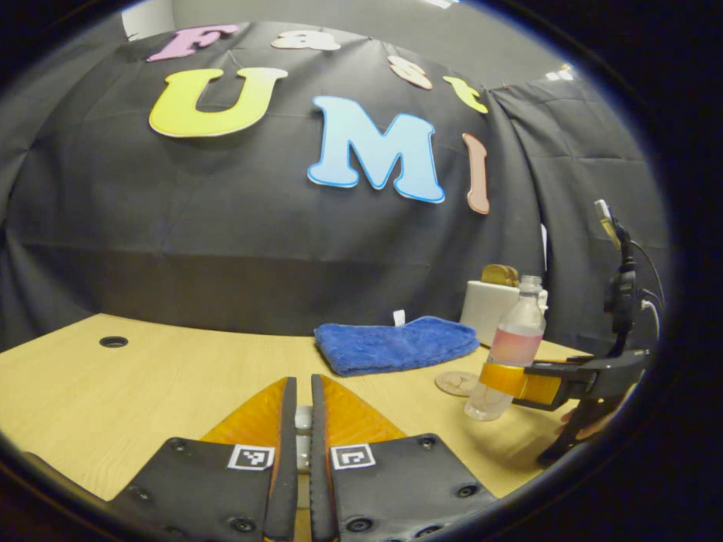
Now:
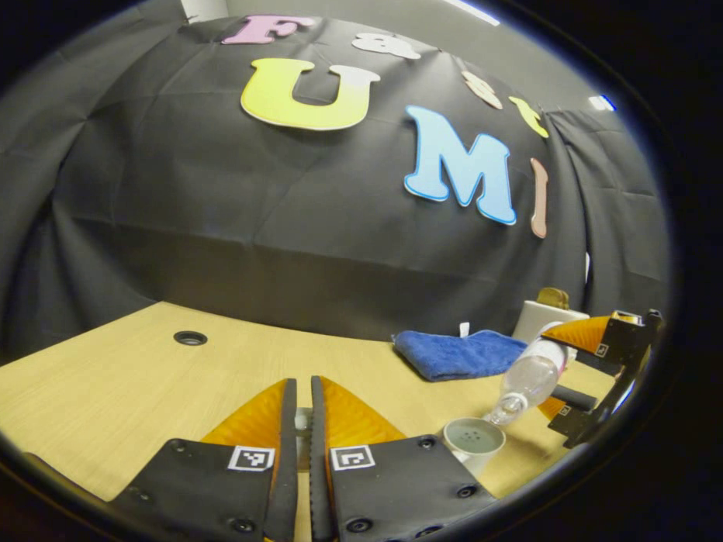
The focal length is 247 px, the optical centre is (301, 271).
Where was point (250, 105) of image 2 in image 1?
[156, 122]
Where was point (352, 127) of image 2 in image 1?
[252, 127]
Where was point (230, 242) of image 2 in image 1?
[144, 253]
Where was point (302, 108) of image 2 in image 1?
[203, 116]
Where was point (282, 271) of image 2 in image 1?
[193, 275]
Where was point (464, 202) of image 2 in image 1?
[378, 185]
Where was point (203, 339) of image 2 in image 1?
[125, 342]
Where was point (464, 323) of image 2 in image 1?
[398, 311]
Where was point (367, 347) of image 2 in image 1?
[286, 343]
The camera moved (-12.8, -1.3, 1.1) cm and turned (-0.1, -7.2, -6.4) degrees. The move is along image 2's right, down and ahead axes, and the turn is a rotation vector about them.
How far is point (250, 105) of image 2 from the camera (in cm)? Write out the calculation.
In image 1: (156, 122)
Lens distortion: too large to triangulate
Estimated depth: about 45.0 cm
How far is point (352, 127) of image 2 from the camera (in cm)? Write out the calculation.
In image 1: (252, 127)
Lens distortion: too large to triangulate
Estimated depth: about 48.0 cm
